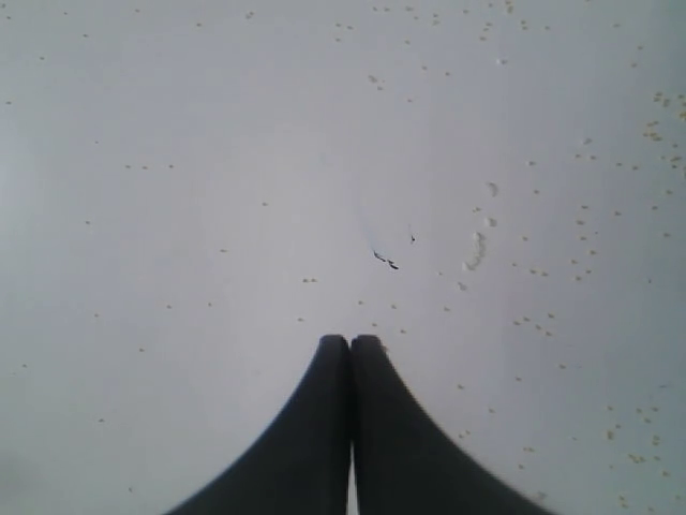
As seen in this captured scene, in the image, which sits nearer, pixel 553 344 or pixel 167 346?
pixel 553 344

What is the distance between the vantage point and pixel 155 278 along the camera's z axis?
28.4 cm

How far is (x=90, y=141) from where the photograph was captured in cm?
29.6

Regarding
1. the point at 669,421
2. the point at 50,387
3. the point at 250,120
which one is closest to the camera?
the point at 669,421

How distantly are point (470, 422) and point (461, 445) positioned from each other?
12 millimetres

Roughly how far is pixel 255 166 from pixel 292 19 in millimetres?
77

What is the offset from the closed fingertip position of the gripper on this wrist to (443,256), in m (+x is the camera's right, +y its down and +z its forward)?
(0.047, -0.021, 0.132)

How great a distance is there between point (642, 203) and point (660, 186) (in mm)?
10

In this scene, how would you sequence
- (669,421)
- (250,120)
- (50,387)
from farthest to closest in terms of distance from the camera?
(50,387) > (250,120) > (669,421)

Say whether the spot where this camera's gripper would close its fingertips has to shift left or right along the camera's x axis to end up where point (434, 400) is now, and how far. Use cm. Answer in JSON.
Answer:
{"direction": "right", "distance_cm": 4.2}

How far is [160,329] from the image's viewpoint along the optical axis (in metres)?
0.28

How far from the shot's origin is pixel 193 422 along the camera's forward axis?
0.28 metres

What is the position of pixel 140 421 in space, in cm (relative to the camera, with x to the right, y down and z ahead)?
(-10.7, 10.0, 28.3)

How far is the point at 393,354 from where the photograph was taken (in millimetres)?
255

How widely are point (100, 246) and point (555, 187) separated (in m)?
0.24

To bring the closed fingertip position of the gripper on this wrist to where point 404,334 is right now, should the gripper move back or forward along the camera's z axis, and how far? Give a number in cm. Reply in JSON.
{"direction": "forward", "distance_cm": 13.5}

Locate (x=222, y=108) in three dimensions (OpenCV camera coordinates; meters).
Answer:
(-0.063, -0.066, 0.279)

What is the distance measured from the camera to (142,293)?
285 mm

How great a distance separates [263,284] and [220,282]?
2.4 cm

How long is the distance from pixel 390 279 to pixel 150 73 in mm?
171

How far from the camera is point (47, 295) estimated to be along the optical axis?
0.976 feet

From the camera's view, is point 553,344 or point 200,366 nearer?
point 553,344

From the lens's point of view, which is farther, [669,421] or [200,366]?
[200,366]

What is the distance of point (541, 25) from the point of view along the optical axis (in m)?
0.24

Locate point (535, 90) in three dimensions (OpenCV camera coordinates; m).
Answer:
(0.089, -0.066, 0.245)

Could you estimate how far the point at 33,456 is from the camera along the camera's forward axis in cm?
29.7

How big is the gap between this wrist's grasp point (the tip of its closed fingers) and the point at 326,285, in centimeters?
14.4
